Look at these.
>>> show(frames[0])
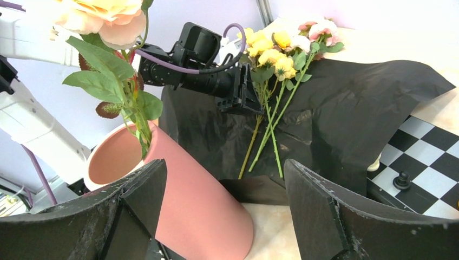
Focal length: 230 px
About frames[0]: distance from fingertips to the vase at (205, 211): 0.160 metres
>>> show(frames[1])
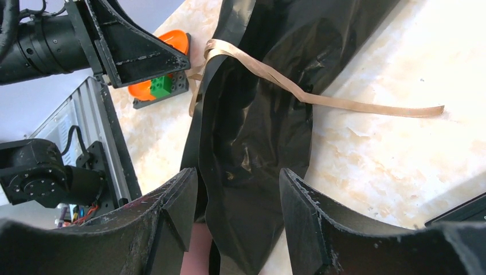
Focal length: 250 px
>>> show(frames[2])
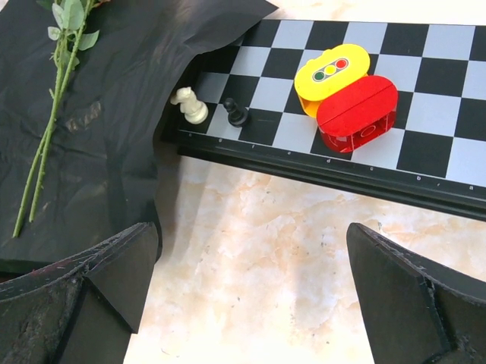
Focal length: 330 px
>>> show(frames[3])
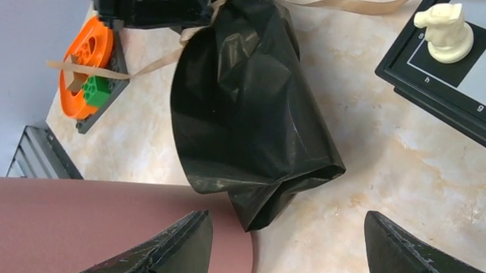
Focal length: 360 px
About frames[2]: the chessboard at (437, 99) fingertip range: 0.211 metres
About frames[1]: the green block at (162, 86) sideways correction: 0.136 metres to the left
